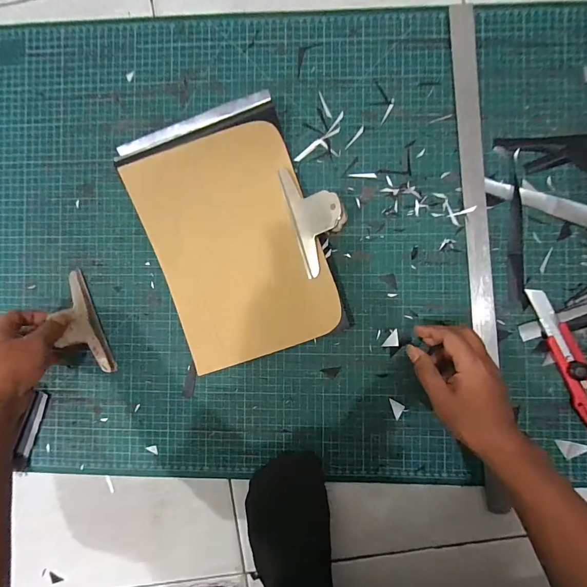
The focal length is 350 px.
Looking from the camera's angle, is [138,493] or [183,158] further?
[138,493]

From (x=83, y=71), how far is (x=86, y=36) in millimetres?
48

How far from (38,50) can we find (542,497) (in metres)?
0.762

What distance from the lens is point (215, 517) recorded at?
456 mm

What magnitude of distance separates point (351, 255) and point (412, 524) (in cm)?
35.4

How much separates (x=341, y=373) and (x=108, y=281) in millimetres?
329

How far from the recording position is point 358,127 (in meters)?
0.447

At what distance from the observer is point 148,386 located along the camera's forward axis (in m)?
0.458

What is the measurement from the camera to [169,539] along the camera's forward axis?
0.452 meters

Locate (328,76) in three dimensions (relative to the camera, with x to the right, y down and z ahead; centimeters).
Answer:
(4.5, -28.0, 45.1)

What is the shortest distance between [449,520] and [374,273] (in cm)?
32.0

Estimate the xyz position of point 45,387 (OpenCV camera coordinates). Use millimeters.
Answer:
(-329, 124, 463)

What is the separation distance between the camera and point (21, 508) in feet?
1.581

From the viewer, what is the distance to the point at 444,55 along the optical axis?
1.457 feet

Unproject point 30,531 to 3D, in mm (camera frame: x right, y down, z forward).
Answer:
(-362, 327, 480)

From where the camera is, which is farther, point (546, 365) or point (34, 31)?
point (34, 31)

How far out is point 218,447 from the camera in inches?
17.75

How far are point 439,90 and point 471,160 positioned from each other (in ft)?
0.333

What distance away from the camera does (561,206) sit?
16.94 inches

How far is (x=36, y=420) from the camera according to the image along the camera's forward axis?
1.519ft
